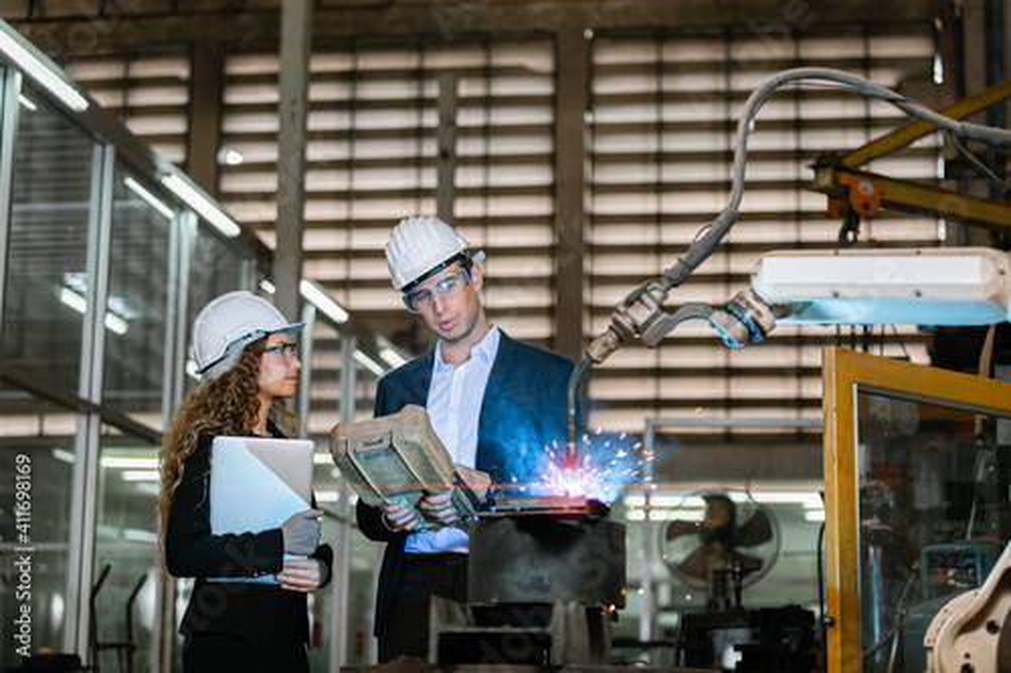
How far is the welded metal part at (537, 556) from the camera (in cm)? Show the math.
Endpoints: (468, 559), (626, 563)
Actual span ≈ 27.4 cm
Apparent span = √((626 − 468)² + (563 − 559)²) = 158 px
Focal length ≈ 1450 px
Depth = focal length × actual span / apparent span = 1450 × 27.4 / 158 = 251.5 cm
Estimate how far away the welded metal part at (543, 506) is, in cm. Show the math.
Endpoints: (478, 511), (607, 514)
Actual span ≈ 22.3 cm
Apparent span = √((607 − 478)² + (514 − 511)²) = 129 px
Depth = focal length × actual span / apparent span = 1450 × 22.3 / 129 = 250.7 cm
